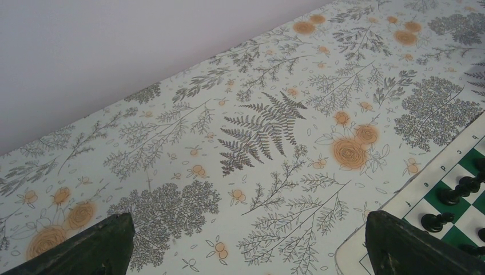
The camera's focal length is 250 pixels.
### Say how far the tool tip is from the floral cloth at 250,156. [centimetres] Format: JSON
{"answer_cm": 22.3}

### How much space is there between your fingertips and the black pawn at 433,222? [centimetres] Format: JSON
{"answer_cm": 26.7}

